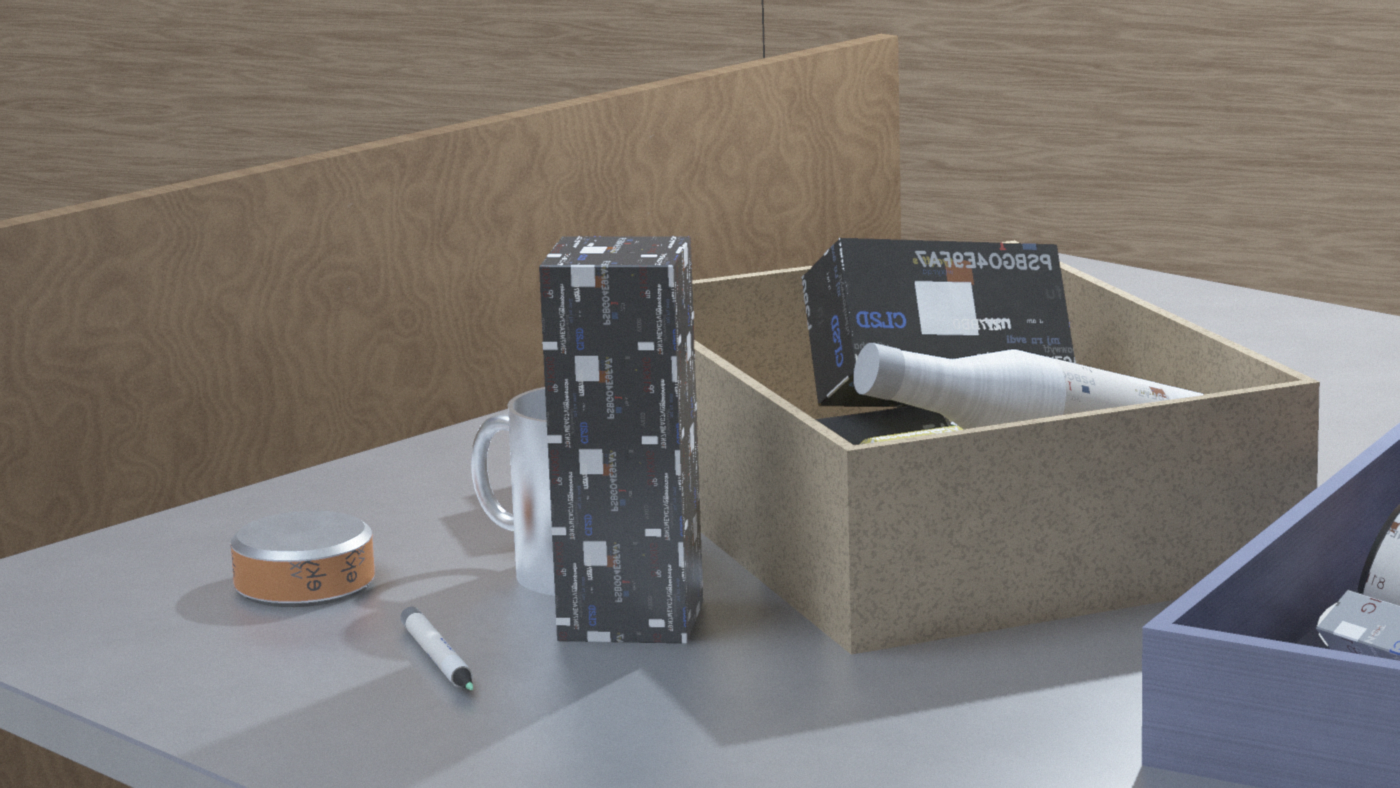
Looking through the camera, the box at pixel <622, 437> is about 1.77 m away.
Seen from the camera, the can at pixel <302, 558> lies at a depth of 1.87 m.
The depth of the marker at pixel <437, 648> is 1.77 m.
